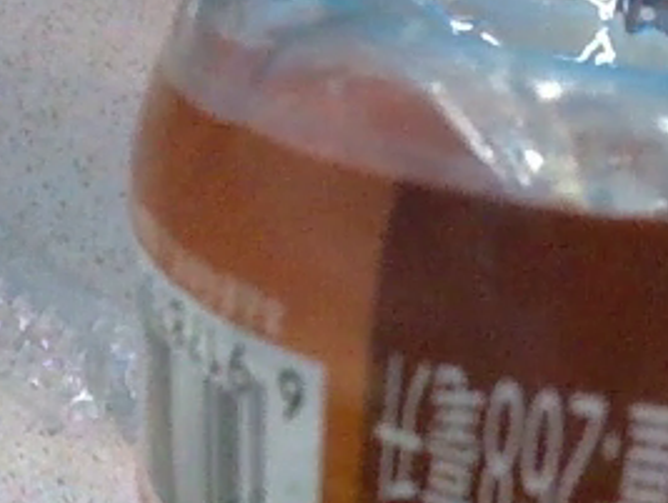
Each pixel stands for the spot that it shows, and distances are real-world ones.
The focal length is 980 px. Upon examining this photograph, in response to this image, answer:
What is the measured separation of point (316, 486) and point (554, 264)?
0.64 inches

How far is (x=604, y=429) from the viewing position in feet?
0.142

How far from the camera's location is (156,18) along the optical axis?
1.845 feet

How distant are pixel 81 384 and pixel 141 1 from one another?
8.93 inches

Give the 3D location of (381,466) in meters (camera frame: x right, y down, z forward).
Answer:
(0.002, 0.010, 0.047)

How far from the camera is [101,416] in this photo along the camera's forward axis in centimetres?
44.7

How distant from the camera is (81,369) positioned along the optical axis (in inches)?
17.61

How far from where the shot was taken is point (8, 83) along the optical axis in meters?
0.480

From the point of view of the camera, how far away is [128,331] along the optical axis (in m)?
0.473

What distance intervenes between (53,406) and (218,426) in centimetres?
40.0

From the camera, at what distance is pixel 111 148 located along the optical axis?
1.667 feet

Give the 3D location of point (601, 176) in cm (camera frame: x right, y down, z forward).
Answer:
(1.3, -0.4, 4.4)

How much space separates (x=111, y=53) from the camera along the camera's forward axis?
1.739ft

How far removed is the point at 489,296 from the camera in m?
0.044

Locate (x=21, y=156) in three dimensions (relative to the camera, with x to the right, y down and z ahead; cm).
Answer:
(-13.9, -4.3, 47.1)
